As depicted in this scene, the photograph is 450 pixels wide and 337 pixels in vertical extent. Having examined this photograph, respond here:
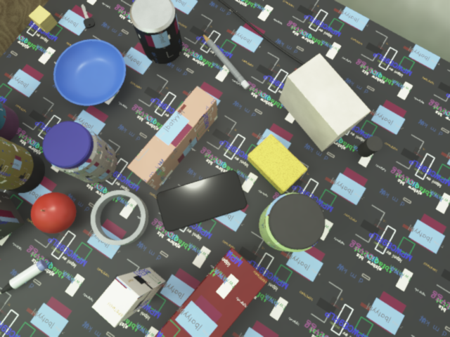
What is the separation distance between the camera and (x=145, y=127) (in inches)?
25.67

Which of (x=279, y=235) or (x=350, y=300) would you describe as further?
(x=350, y=300)

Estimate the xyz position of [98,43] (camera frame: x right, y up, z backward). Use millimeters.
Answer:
(-233, 231, -657)

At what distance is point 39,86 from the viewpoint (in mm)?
670

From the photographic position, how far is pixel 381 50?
0.683 meters

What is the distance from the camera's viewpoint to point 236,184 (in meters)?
0.621

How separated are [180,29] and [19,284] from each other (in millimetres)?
533

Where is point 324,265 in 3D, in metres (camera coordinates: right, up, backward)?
(0.167, -0.162, -0.600)

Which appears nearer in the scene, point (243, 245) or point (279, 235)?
point (279, 235)

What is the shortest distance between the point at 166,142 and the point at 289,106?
23.1 cm

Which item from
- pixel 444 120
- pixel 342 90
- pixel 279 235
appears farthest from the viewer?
pixel 444 120

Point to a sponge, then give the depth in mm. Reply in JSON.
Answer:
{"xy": [276, 163], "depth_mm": 599}

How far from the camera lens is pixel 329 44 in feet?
2.250

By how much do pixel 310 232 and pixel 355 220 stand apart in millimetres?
170

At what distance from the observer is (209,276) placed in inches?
20.72

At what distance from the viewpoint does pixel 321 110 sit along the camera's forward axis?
55.4 cm

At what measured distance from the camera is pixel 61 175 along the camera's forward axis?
0.634 meters

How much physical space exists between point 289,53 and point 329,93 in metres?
0.160

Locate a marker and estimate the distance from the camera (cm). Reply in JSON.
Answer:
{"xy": [24, 276], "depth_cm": 58.1}
